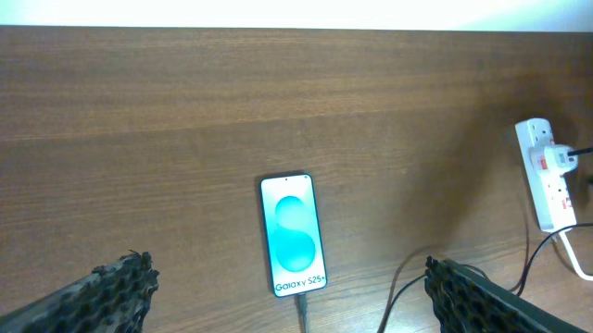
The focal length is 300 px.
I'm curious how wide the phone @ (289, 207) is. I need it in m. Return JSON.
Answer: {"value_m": 0.073}
